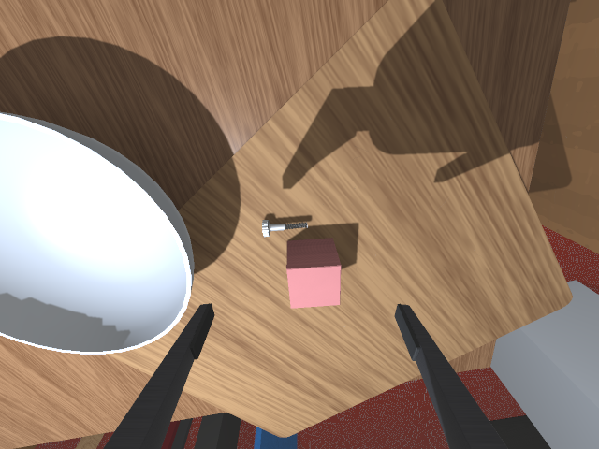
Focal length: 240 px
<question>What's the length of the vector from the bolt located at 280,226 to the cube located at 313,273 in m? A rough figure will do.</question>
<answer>0.05 m</answer>
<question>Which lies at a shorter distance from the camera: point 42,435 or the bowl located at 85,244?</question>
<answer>the bowl located at 85,244</answer>
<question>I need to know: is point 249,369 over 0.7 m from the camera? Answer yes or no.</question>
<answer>no</answer>
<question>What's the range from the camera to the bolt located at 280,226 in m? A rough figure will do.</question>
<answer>0.20 m</answer>
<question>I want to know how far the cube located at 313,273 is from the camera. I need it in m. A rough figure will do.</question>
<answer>0.19 m</answer>
